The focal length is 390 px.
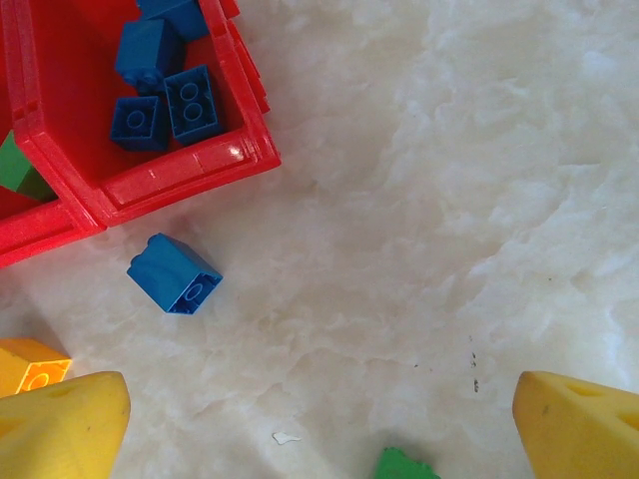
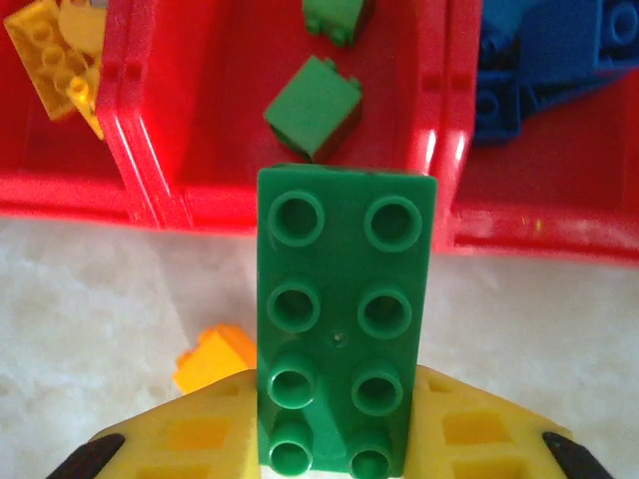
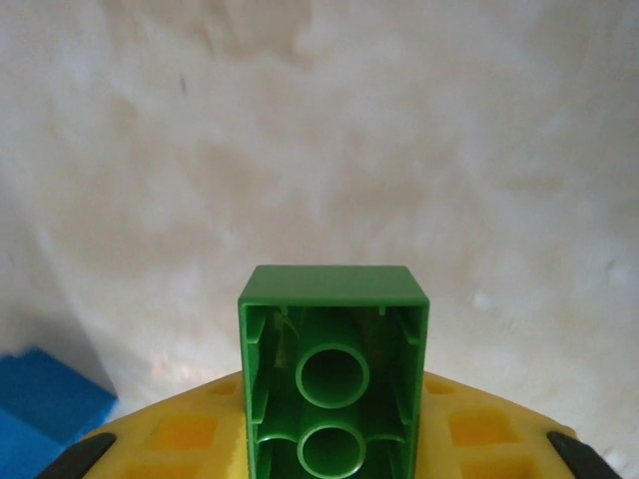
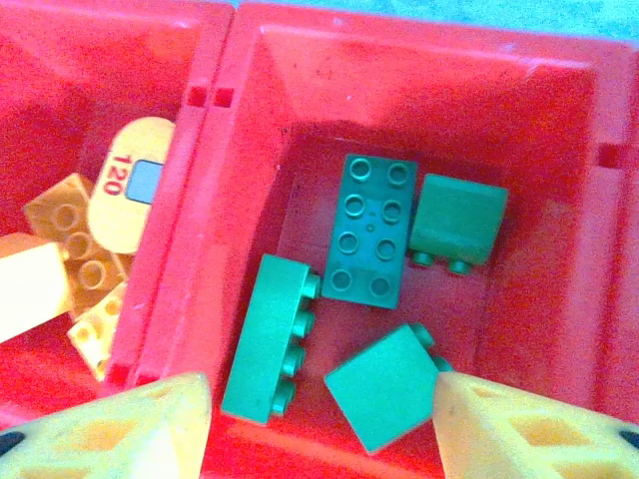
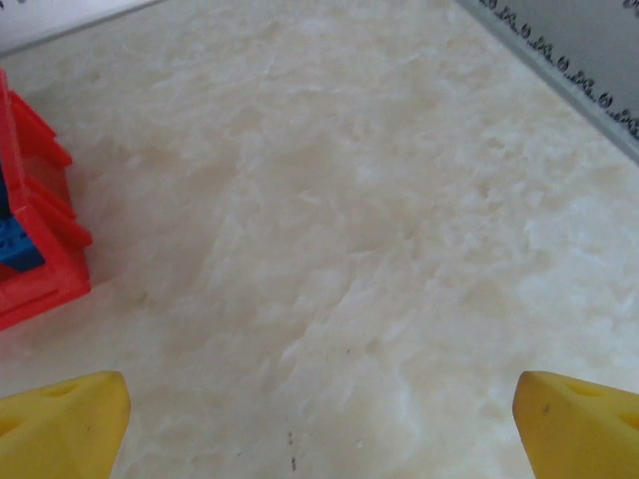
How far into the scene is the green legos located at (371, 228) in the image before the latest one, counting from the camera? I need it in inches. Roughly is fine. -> 6
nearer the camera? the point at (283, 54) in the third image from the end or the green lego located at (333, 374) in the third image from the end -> green lego located at (333, 374) in the third image from the end
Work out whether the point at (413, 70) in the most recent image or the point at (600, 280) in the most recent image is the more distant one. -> point at (413, 70) in the most recent image
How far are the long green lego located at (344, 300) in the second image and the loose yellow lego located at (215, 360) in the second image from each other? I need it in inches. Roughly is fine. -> 5
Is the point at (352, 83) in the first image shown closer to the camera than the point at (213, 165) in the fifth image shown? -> Yes
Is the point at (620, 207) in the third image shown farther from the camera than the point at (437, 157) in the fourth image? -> No
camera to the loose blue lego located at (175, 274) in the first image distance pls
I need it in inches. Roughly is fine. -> 9
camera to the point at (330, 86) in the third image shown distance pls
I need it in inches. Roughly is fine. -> 5
